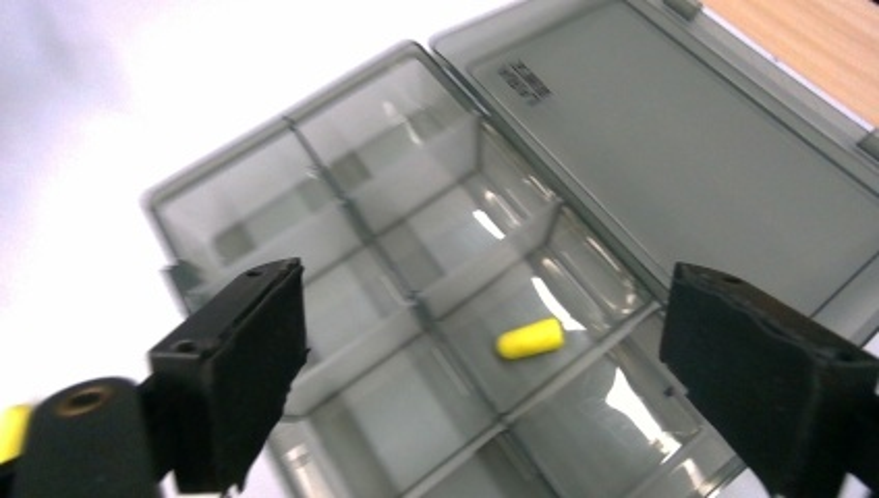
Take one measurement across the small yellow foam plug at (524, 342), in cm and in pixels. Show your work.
True size ≈ 2.6 cm
Edge pixels: (499, 351), (562, 330)
Size in the image = √((562 - 499)² + (351 - 330)²) = 66 px
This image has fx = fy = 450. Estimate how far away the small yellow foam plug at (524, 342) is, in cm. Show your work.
Distance from the camera = focal length · true size / size in the image = 450 · 2.6 / 66 = 17.7 cm
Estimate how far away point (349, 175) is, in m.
0.220
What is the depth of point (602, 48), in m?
0.230
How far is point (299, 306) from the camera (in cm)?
9.5
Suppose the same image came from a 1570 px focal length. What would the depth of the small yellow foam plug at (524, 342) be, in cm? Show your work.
Distance from the camera = focal length · true size / size in the image = 1570 · 2.6 / 66 = 61.8 cm
